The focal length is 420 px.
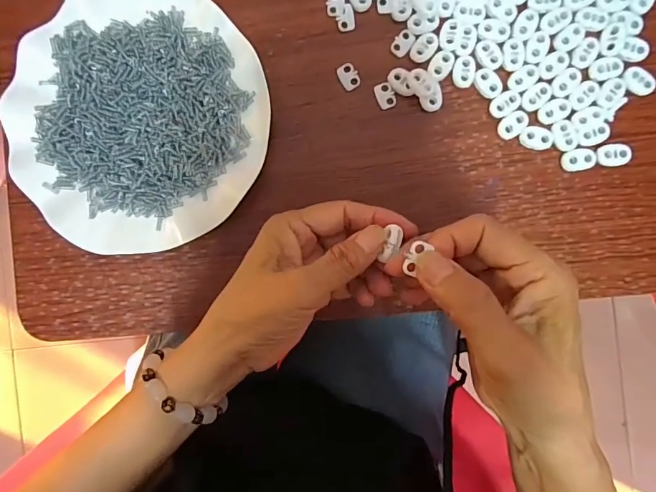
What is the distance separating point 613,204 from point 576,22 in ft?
0.43

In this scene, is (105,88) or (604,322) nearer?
(105,88)

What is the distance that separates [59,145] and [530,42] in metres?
0.34

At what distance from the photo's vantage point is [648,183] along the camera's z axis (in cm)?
33.3

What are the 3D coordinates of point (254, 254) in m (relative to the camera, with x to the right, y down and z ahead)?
(-0.044, 0.004, 0.245)

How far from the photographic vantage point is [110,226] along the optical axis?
28.5 cm

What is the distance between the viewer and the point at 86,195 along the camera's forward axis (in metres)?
0.29

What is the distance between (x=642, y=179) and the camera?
1.089 feet

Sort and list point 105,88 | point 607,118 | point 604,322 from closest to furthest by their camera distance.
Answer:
point 105,88 < point 607,118 < point 604,322

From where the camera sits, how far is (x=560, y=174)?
0.33 m

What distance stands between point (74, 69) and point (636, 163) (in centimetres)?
40.9

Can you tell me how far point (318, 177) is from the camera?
31.1cm

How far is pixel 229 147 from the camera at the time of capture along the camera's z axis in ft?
0.95

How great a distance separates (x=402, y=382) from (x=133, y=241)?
0.953 ft

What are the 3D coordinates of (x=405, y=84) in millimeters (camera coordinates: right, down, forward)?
(54, -117, 311)

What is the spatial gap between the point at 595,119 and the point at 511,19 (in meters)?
0.09

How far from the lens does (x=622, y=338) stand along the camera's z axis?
883 mm

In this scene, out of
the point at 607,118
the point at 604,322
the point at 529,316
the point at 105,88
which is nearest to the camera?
the point at 529,316

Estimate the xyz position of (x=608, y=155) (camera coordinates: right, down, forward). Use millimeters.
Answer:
(194, -65, 321)

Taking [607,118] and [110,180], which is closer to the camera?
[110,180]

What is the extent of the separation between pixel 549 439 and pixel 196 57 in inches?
12.21

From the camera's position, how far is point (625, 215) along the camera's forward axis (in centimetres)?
33.2

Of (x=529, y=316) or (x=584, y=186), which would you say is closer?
(x=529, y=316)
